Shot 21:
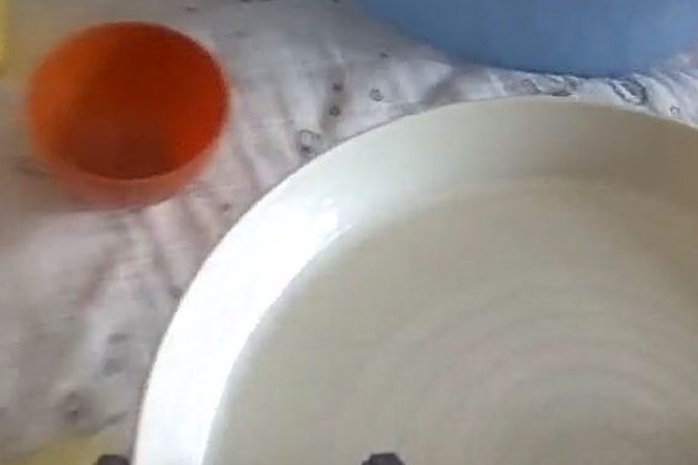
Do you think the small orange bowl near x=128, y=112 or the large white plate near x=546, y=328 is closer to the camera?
large white plate
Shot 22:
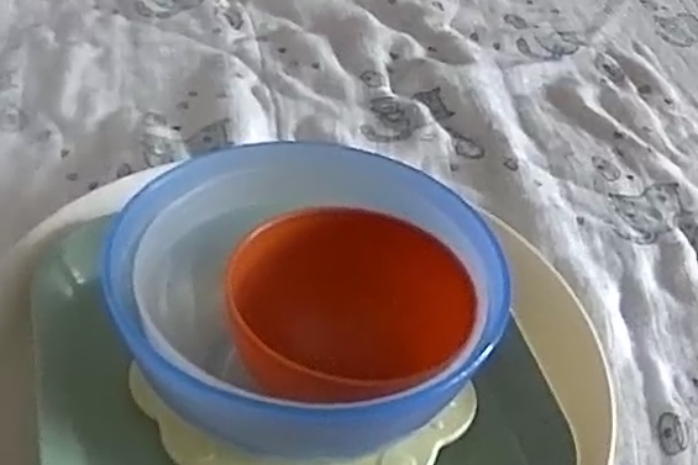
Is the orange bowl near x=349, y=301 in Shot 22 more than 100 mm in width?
no
